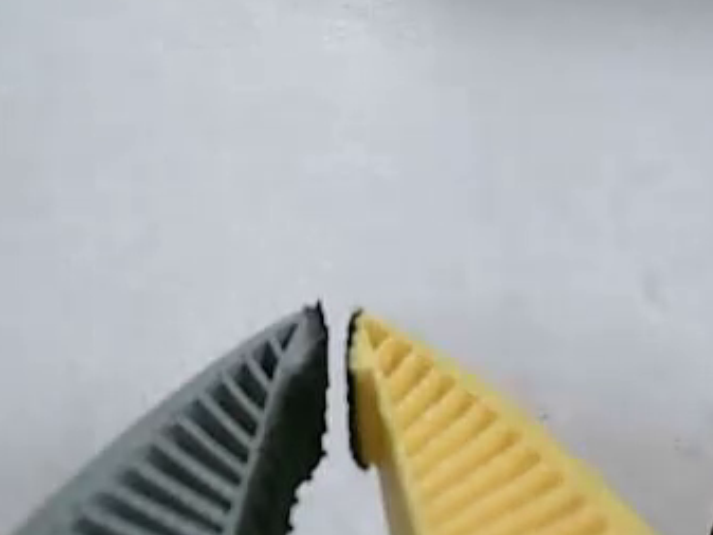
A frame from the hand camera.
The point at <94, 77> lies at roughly 15 in from the camera.
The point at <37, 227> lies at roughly 13 in from the camera.
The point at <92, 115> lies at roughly 14 in from the camera.
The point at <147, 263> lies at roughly 12 in from the camera.
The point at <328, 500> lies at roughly 10 in from the camera.
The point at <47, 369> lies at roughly 11 in from the camera.
